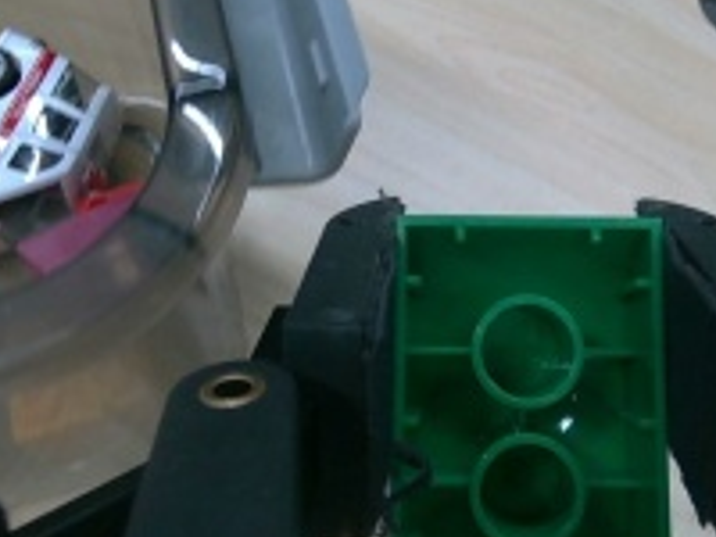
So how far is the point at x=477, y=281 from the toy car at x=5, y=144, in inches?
6.7 in
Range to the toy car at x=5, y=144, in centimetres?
21.7 cm
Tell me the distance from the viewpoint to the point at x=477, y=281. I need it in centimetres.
8.9 cm
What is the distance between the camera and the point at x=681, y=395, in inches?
3.1 in
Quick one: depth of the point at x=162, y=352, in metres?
0.224 m
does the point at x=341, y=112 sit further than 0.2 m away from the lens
nope
